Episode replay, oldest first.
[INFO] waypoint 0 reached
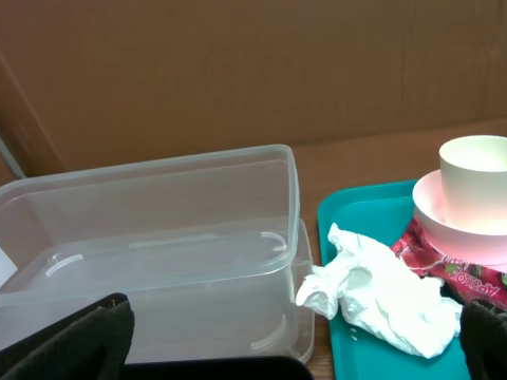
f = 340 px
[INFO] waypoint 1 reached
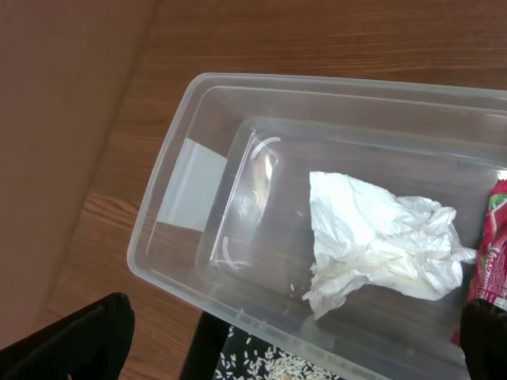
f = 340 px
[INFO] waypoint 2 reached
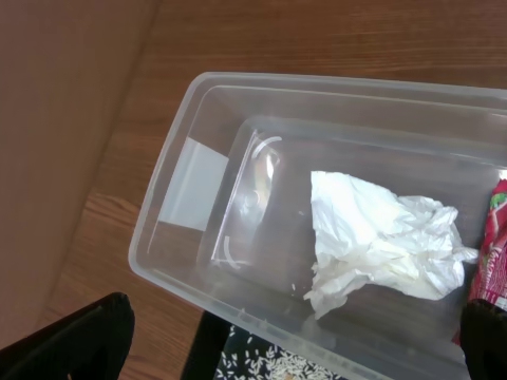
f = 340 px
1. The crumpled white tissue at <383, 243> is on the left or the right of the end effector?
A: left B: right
B: right
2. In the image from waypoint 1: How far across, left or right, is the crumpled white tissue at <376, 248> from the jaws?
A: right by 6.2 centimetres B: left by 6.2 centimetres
A: right by 6.2 centimetres
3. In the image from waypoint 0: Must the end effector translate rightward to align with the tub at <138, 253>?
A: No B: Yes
A: No
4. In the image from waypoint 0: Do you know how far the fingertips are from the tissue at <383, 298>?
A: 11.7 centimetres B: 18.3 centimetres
B: 18.3 centimetres
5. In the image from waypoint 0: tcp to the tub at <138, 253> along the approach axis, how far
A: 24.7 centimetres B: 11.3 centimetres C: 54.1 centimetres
A: 24.7 centimetres
